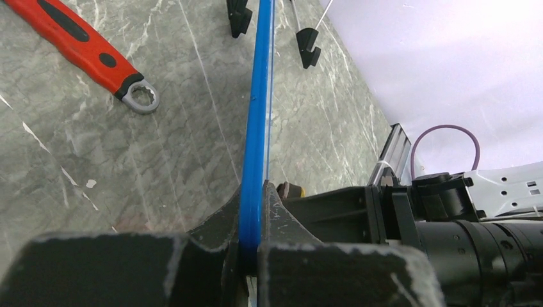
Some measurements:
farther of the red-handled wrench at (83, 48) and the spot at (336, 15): spot at (336, 15)
